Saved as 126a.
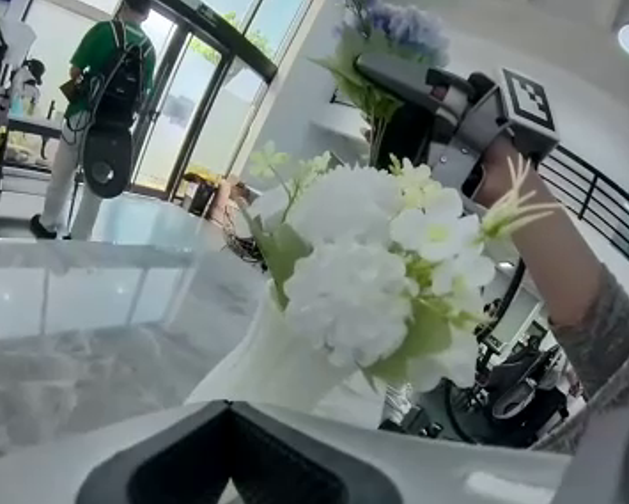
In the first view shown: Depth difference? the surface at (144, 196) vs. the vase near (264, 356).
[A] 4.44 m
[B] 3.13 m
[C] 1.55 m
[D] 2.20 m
B
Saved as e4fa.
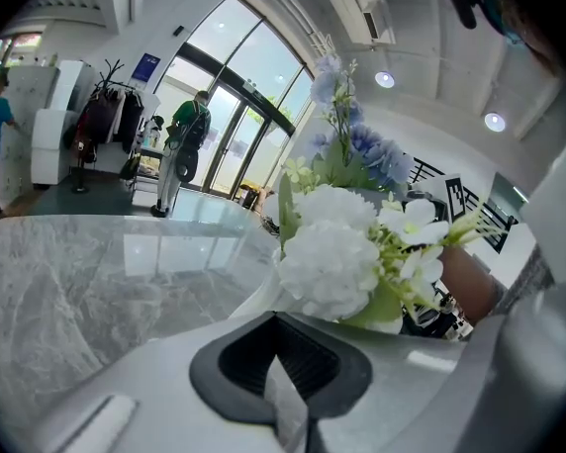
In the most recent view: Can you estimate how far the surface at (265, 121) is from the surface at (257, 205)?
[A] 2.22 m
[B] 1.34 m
A
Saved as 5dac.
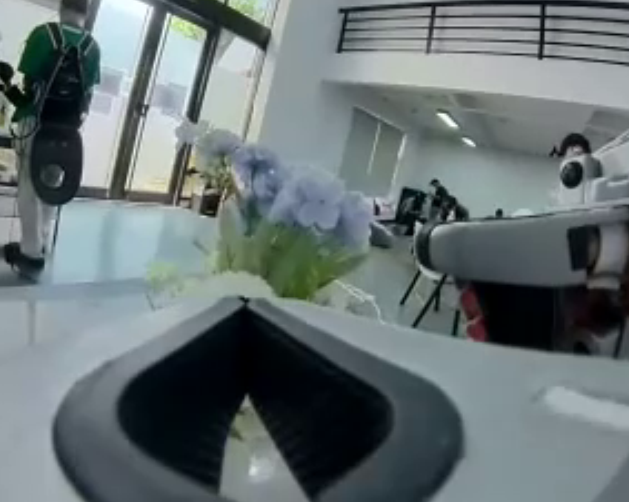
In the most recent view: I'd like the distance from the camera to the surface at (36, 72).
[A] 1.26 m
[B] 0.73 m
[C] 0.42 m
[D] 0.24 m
A
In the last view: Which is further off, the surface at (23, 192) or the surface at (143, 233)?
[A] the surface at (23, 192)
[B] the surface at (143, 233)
B
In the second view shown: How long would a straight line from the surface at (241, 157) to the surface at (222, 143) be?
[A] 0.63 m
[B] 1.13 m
A
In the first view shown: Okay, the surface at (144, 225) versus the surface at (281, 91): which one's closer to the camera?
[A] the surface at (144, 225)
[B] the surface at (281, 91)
A
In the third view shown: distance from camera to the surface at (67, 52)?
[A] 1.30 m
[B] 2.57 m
A
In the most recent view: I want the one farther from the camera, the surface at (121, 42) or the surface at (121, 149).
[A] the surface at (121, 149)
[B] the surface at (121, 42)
A
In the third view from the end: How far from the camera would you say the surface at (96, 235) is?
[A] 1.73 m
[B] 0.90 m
A
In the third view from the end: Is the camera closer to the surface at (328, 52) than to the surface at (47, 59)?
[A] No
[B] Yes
A
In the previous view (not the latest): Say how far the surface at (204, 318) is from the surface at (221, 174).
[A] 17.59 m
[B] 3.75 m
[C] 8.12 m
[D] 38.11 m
B
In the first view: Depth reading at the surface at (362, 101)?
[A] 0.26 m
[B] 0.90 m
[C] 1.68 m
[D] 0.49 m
A
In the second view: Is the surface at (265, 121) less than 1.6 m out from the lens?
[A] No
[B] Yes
A
